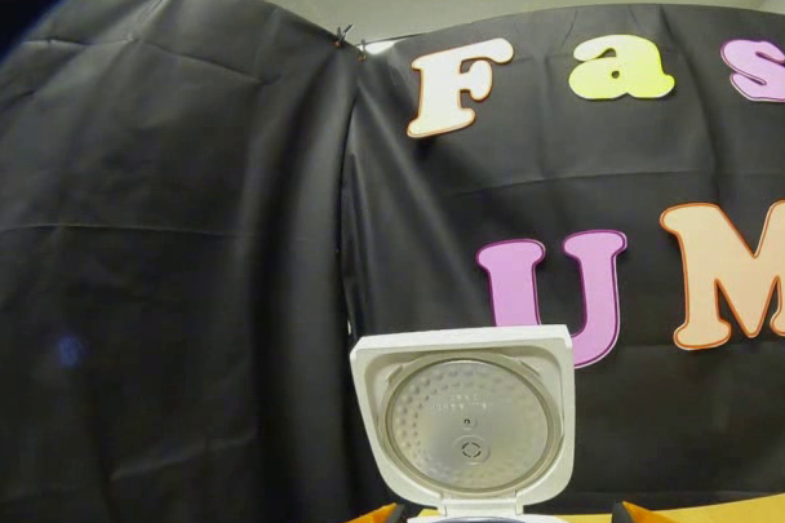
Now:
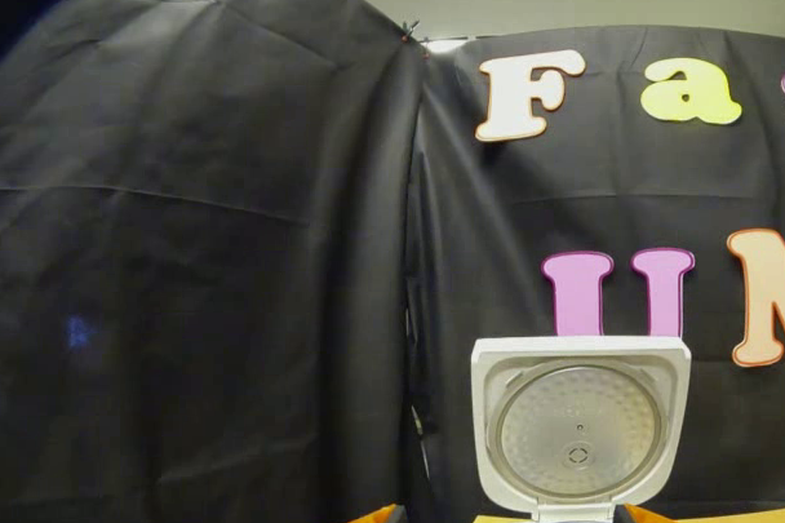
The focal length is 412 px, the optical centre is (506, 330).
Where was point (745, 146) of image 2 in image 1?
[680, 119]
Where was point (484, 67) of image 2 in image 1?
[416, 64]
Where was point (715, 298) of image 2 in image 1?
[654, 279]
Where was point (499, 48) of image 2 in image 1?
[430, 44]
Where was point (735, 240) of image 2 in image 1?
[669, 217]
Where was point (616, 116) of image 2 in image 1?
[544, 100]
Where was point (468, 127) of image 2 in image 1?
[400, 124]
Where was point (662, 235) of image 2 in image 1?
[595, 217]
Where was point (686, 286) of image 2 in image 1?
[619, 268]
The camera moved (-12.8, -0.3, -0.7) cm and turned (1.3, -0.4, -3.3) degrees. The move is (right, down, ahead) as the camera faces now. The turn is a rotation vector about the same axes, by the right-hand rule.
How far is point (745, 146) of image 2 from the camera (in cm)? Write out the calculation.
Match in image 1: (680, 119)
Lens distortion: too large to triangulate
Depth ~ 68.7 cm
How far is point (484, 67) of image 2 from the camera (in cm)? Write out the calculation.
Match in image 1: (416, 64)
Lens distortion: too large to triangulate
Depth ~ 89.8 cm
